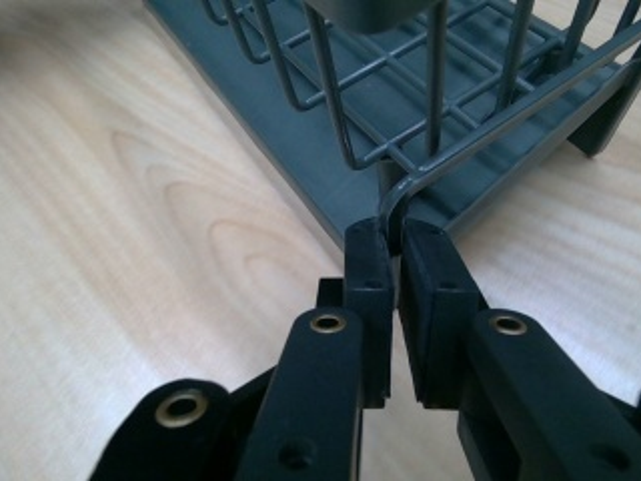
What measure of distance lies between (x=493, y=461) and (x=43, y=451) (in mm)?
137

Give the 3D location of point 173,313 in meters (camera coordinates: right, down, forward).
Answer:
(-0.050, 0.025, 0.153)

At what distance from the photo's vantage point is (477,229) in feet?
0.472

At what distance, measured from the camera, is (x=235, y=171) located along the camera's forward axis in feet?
0.584

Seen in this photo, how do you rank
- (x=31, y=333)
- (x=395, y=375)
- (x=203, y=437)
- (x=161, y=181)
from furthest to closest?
1. (x=161, y=181)
2. (x=31, y=333)
3. (x=395, y=375)
4. (x=203, y=437)

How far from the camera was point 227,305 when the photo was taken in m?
0.150

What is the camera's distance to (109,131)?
0.204 metres

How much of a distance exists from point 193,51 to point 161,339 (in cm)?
12.9

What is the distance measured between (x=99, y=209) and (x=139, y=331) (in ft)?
0.197

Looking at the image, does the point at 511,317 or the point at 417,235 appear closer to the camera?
the point at 511,317

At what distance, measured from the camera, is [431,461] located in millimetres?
114

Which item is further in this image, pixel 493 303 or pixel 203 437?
pixel 493 303

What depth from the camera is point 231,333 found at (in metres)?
0.145

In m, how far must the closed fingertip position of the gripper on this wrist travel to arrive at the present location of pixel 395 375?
0.031

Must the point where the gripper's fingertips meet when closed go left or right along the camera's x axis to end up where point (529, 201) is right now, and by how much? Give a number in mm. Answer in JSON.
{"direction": "right", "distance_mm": 54}

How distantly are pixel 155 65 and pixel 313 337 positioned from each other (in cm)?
20.2

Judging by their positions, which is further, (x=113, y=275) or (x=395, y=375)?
(x=113, y=275)

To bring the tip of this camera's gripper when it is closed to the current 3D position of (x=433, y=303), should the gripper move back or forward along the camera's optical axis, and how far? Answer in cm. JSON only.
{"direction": "back", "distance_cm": 3.9}

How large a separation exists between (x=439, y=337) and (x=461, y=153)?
3.8 centimetres

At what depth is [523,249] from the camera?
0.137 meters

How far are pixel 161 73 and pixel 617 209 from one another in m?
0.206

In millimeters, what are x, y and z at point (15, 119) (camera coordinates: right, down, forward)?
(-147, -59, 222)

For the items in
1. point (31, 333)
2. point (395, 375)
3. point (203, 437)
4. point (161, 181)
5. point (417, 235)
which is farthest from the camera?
point (161, 181)

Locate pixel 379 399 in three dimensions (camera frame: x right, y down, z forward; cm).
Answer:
(1.1, 2.9, 7.8)

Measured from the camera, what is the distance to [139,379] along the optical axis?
14.4 cm

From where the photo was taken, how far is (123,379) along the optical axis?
0.145m

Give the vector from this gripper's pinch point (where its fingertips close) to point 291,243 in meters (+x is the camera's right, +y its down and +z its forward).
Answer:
(-0.028, -0.005, 0.045)
